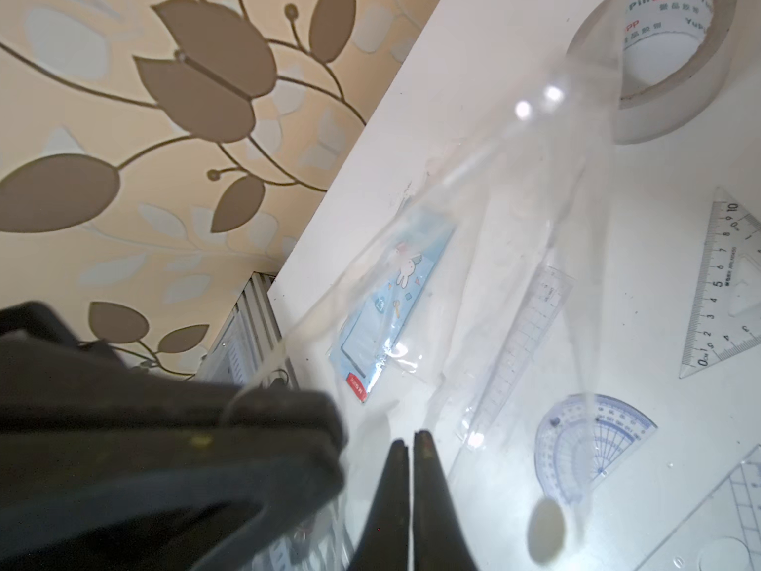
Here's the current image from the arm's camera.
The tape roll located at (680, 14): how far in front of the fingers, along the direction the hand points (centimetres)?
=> roughly 22.3 centimetres
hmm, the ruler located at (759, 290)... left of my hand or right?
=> right
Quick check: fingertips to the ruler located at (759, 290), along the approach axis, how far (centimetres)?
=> roughly 10.6 centimetres
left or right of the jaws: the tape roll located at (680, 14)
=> right
